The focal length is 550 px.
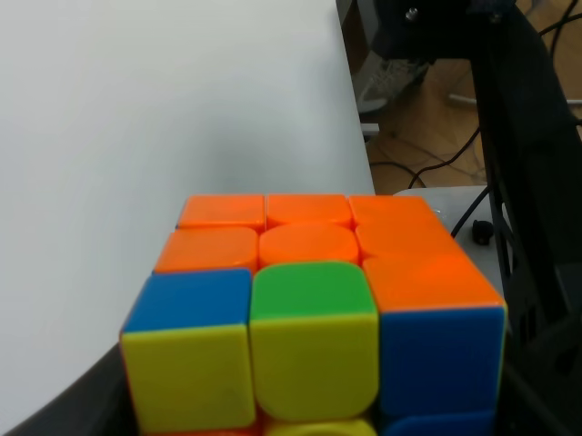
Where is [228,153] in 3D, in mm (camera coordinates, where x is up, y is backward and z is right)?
(49, -406, -48)

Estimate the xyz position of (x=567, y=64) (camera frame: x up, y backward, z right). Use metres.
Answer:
(0.473, -1.702, 0.833)

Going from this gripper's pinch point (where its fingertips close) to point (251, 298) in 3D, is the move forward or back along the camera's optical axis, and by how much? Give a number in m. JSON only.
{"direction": "back", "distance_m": 0.036}

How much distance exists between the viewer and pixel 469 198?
0.59 m

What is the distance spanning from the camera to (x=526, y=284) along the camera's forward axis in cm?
43.6

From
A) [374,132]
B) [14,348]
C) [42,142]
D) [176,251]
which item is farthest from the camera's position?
[374,132]

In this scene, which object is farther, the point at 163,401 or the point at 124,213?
the point at 124,213

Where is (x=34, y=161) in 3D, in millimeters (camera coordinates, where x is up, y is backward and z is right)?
(38, -367, -170)

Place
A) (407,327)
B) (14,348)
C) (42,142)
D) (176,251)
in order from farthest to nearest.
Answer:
(42,142) > (14,348) > (176,251) > (407,327)

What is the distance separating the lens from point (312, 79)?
456 mm

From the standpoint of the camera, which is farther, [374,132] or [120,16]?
[374,132]

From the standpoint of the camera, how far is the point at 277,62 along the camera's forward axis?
0.46 m

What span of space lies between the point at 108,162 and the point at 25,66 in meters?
0.10

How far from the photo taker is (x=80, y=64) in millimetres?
408

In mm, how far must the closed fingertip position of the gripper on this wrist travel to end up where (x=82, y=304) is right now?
253

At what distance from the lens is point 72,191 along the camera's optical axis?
0.36m

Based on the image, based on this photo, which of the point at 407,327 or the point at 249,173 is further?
the point at 249,173

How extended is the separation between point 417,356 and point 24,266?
0.31 m

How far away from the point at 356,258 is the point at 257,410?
0.03 m

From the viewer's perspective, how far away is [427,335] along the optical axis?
79 mm

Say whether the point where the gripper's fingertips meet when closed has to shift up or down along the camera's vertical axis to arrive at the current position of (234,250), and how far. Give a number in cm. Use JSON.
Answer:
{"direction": "up", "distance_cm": 2.2}

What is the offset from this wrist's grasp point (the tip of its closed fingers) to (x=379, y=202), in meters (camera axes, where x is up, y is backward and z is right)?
(0.032, -0.001, 0.015)

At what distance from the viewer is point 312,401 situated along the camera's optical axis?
82 mm

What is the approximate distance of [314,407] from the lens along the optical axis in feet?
0.27

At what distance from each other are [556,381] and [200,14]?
17.22 inches

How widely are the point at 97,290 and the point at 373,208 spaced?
26.6cm

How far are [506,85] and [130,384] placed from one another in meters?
0.43
